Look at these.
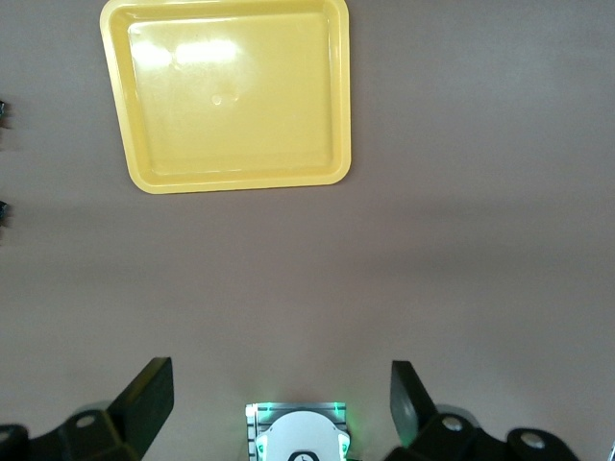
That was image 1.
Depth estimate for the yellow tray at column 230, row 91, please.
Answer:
The camera is 54.9 cm from the yellow tray at column 230, row 91.
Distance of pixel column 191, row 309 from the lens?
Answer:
Close to 65.4 cm.
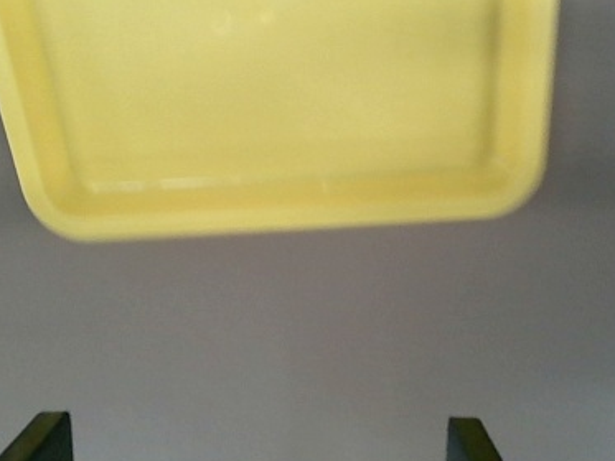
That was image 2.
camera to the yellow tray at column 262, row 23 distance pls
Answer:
Maybe 38.9 cm.
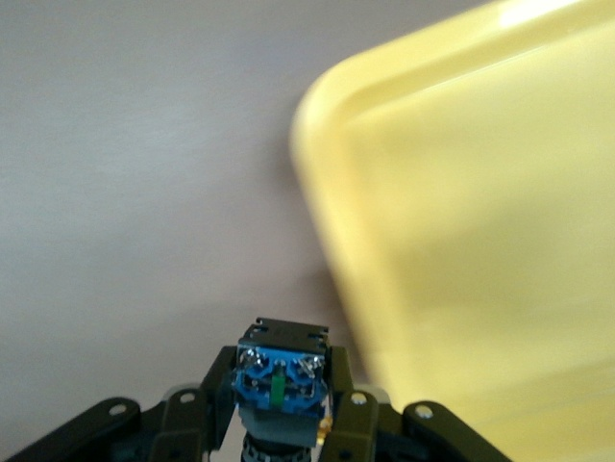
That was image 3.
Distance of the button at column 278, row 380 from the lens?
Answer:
I'd estimate 13.0 cm.
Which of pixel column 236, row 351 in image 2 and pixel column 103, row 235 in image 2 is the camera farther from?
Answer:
The more distant is pixel column 236, row 351 in image 2.
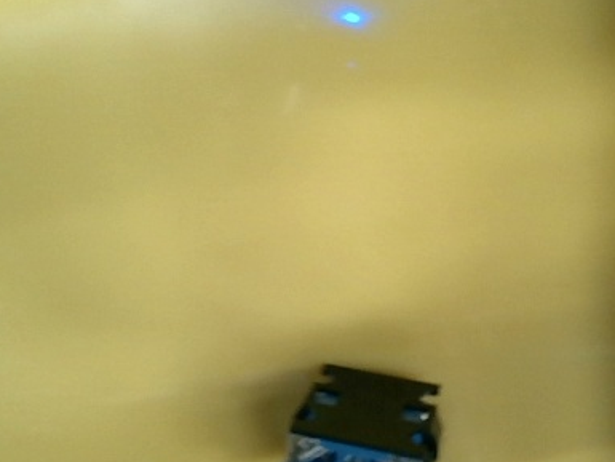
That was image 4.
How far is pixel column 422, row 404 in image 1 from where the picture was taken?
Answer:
About 11.6 cm from the camera.
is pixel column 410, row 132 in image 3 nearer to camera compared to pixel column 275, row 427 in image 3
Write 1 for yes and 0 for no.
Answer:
0
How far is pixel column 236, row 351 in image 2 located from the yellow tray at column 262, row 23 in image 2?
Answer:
Around 25.0 cm.
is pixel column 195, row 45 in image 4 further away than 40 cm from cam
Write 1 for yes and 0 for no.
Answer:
0
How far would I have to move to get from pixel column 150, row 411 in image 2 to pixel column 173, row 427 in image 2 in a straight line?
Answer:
Estimated: 2.4 cm.
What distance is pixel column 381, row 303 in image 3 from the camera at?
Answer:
It's about 21.3 cm away.
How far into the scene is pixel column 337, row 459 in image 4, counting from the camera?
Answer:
Somewhere near 15.6 cm.
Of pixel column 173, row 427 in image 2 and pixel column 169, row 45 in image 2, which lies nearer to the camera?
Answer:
Closer: pixel column 169, row 45 in image 2
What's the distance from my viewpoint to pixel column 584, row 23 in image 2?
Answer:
Close to 38.3 cm.
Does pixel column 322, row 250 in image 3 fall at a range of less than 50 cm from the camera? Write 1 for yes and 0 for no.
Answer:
1
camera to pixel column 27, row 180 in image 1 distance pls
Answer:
Its depth is about 58.2 cm.
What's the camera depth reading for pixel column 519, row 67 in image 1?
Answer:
The depth is 54.5 cm.
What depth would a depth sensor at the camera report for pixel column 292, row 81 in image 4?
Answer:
That's 14.8 cm.
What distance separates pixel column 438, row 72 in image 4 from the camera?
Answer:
The camera is 14.4 cm from pixel column 438, row 72 in image 4.
